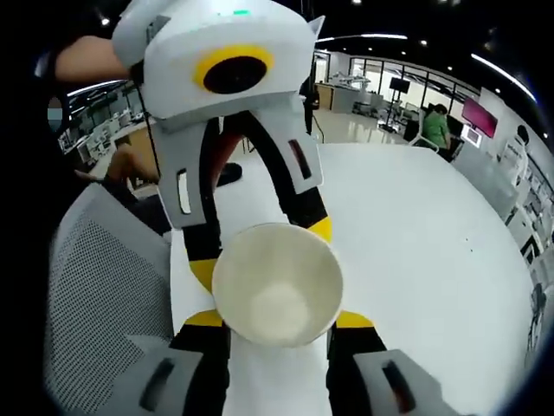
Q: For this photo, is the surface at x=407, y=153 or the surface at x=193, y=224 closer to the camera?
A: Going with the surface at x=193, y=224.
Q: I want to know how far the surface at x=198, y=110 is from the camera.
A: That's 7.5 cm.
Q: depth check: the surface at x=399, y=354 beyond the surface at x=363, y=159? Write 1 for yes and 0 for no.
A: 0
Q: At what distance from the camera does the surface at x=198, y=191 appear?
A: About 10.2 cm.
Q: From the camera, how far is the surface at x=275, y=74?
A: Roughly 6.6 cm from the viewpoint.
Q: Between the surface at x=363, y=159 and the surface at x=193, y=224, what's the distance?
A: I get 52.1 cm.
